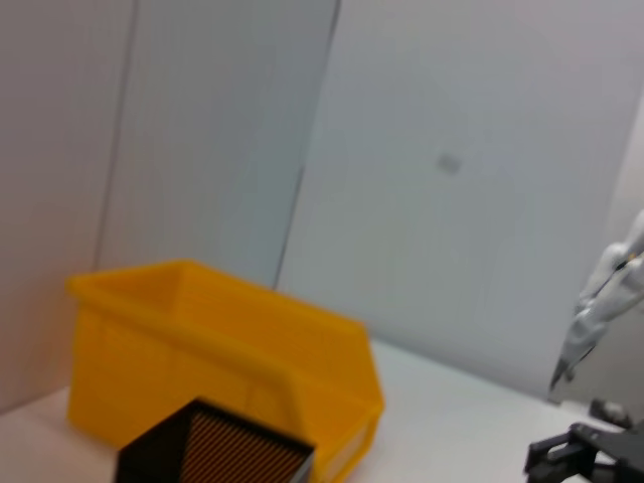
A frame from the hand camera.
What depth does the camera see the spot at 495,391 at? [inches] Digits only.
29.9
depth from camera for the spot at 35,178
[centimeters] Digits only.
43.0
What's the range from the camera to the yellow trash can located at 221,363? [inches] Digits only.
15.6
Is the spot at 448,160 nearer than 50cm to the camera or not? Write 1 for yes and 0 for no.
0
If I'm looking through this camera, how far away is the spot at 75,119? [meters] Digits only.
0.449
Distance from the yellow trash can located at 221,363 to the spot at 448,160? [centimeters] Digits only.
50.9
